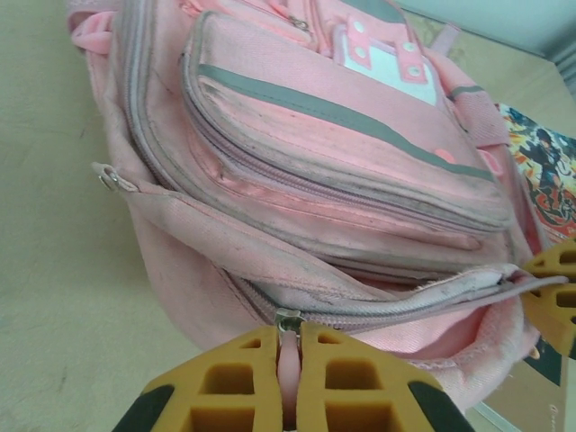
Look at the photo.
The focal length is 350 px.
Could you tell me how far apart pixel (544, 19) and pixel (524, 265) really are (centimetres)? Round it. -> 77 centimetres
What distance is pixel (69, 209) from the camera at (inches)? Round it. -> 9 inches
